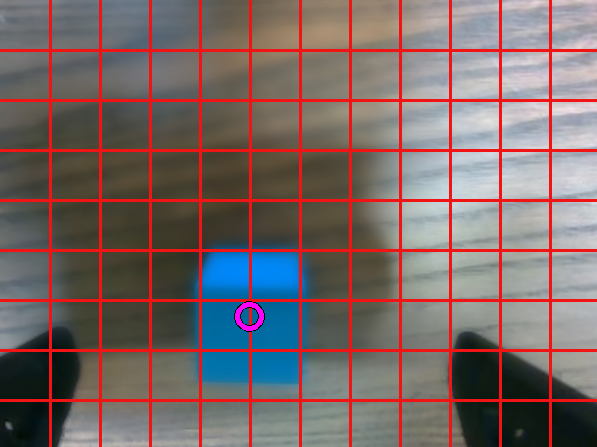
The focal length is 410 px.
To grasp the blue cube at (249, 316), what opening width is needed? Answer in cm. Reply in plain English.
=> Something like 2.6 centimeters.
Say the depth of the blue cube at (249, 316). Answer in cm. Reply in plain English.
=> Maybe 9.4 centimeters.
